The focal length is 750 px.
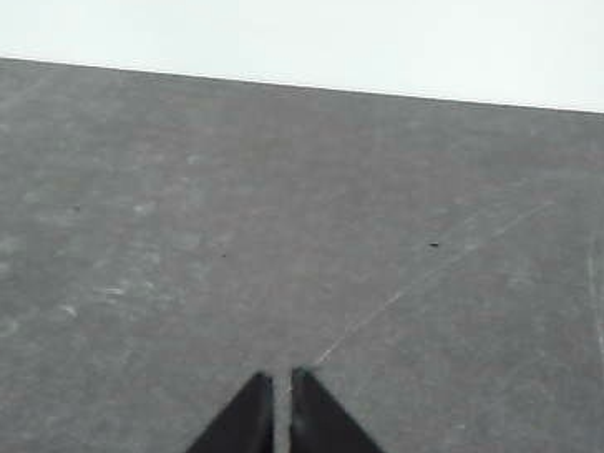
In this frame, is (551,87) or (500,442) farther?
(551,87)

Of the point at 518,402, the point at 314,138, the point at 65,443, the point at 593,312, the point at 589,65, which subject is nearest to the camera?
the point at 65,443

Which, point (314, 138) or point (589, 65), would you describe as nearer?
point (314, 138)

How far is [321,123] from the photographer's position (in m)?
0.644

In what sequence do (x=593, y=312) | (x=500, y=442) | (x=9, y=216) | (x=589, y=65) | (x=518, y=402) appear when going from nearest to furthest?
(x=500, y=442) → (x=518, y=402) → (x=593, y=312) → (x=9, y=216) → (x=589, y=65)

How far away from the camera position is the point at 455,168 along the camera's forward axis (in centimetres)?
58.1

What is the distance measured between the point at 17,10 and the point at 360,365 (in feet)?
1.754

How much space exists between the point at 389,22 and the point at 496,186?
0.713 feet

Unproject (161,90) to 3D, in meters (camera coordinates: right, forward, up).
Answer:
(-0.129, 0.685, 0.125)

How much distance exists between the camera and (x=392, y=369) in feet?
1.179

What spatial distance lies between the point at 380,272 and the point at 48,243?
0.193 metres

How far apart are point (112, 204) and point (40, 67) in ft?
0.994

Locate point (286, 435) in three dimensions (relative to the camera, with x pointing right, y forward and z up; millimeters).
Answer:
(-7, 316, -88)

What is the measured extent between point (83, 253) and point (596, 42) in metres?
0.503

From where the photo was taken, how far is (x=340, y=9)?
687 millimetres

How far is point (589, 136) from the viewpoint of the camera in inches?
26.29

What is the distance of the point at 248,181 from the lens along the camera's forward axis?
52.9 centimetres

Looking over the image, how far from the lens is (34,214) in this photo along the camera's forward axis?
0.461 metres

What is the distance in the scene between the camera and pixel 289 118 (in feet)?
2.132

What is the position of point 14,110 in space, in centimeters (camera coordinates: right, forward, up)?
(-23.8, 61.3, 9.6)

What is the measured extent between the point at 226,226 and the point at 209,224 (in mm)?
11

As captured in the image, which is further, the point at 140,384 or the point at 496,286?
the point at 496,286

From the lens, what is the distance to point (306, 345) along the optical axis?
0.369 m
